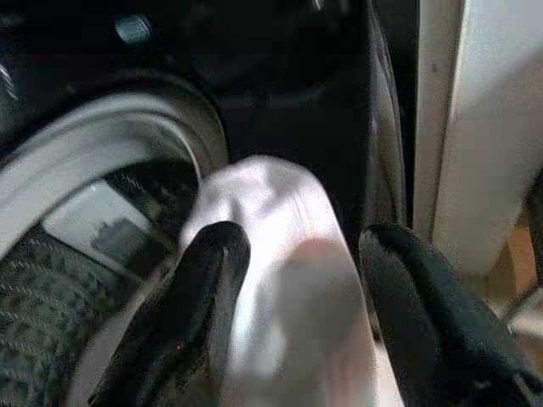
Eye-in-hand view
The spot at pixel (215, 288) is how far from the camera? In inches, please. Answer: I'd say 2.7 inches.
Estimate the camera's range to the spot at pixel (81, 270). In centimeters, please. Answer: 56.7 centimeters.
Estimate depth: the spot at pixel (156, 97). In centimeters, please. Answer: That's 39.9 centimeters.
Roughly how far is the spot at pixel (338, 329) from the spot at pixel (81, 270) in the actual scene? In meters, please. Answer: ~0.583 meters
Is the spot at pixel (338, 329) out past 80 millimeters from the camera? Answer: Yes.
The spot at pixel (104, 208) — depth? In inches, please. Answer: 21.1 inches from the camera.
